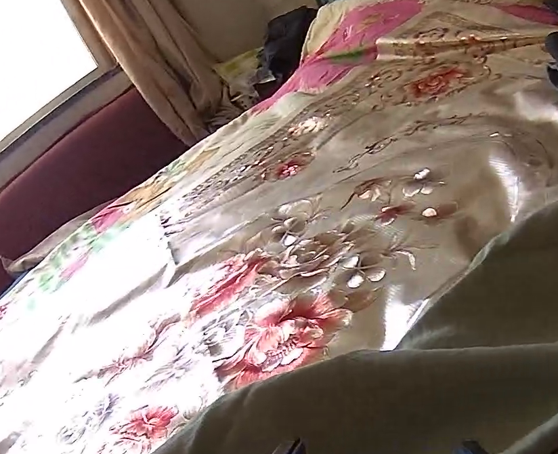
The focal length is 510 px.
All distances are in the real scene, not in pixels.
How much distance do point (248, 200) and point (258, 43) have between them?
1889 mm

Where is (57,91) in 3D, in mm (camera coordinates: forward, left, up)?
(2276, 1100, 704)

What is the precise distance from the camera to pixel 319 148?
745mm

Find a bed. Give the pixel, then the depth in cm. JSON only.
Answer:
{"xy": [306, 148], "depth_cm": 77.8}

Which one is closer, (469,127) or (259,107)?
(469,127)

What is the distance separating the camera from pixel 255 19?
2.368m

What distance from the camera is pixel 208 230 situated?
2.168 feet

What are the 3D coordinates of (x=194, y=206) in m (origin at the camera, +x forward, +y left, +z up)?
(0.795, 0.134, 0.035)

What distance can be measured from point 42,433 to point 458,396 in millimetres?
426

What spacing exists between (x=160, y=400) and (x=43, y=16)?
2467 millimetres

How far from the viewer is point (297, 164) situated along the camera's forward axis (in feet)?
2.426

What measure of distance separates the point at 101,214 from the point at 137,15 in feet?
4.297

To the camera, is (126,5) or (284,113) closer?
(284,113)

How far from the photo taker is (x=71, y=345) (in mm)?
592

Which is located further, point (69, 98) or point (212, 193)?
point (69, 98)

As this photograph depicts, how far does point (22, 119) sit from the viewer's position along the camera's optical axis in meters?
2.222

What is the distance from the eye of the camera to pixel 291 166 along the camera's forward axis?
745mm

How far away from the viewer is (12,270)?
1.914m
